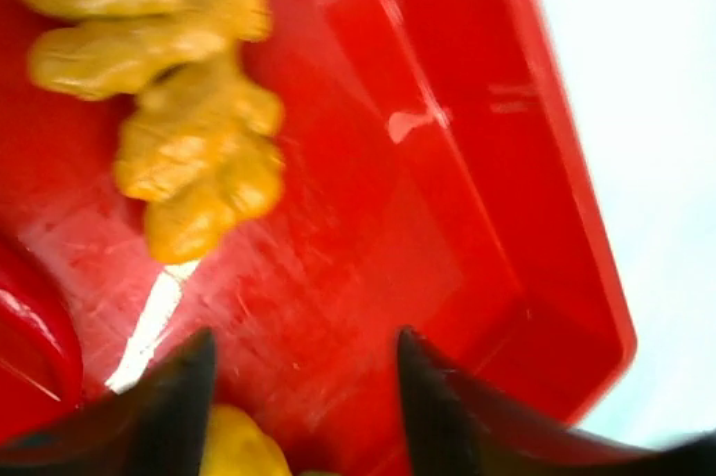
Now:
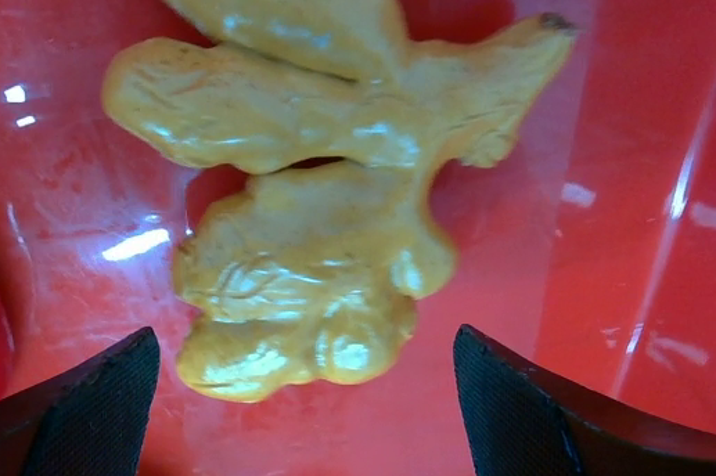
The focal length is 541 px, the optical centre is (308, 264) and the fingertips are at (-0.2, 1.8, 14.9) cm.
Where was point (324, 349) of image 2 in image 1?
[234, 190]
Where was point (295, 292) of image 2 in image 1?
[194, 151]
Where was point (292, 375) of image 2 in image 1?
[222, 217]
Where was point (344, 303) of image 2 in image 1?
[227, 149]
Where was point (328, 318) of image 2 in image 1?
[224, 165]
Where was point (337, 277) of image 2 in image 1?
[214, 131]
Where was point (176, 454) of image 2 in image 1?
[221, 359]
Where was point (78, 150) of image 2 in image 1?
[40, 156]
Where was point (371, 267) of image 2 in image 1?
[231, 118]
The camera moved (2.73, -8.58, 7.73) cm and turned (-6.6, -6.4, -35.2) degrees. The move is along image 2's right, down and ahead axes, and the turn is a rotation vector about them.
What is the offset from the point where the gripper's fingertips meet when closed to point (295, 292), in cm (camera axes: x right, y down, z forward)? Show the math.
Same point in image 1: (194, 151)
Lens distortion: small
Without the rotation = (194, 151) rotated by (6.6, 6.4, 35.2) degrees = (356, 60)
Parallax in y = 60 - 292 = -232 px
Pixels from centre = 60 - 264 = -204 px
Depth = (focal length * move down - pixels from centre * move ahead) / parallax = (541 * (-8.58) - (-204) * 7.73) / (-232) = (-4641.78 - (-1576.92)) / (-232) = -3064.86 / (-232) = 13.2 cm
Right of the camera = (x - centre x) * depth / focal length = (295 - 308) * 13.2 / 541 = -0.3 cm
Down from the camera = (y - centre y) * depth / focal length = (292 - 264) * 13.2 / 541 = 0.7 cm
Offset = (right, down, depth) - fingertips = (-0.3, 0.7, 13.2) - (-0.2, 1.8, 14.9) = (-0.1, -1.1, -1.7) cm
Between the fingers? no
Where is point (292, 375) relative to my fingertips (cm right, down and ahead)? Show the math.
Same point in image 1: (222, 217)
Lens distortion: small
Without the rotation = (222, 217) rotated by (6.6, 6.4, 35.2) degrees = (340, 134)
Parallax in y = 134 - 375 = -241 px
Pixels from centre = 134 - 264 = -130 px
Depth = (focal length * move down - pixels from centre * move ahead) / parallax = (541 * (-8.58) - (-130) * 7.73) / (-241) = (-4641.78 - (-1004.9)) / (-241) = -3636.88 / (-241) = 15.1 cm
Right of the camera = (x - centre x) * depth / focal length = (292 - 308) * 15.1 / 541 = -0.4 cm
Down from the camera = (y - centre y) * depth / focal length = (375 - 264) * 15.1 / 541 = 3.1 cm
Offset = (right, down, depth) - fingertips = (-0.4, 3.1, 15.1) - (-0.2, 1.8, 14.9) = (-0.2, 1.3, 0.2) cm
Between the fingers? yes
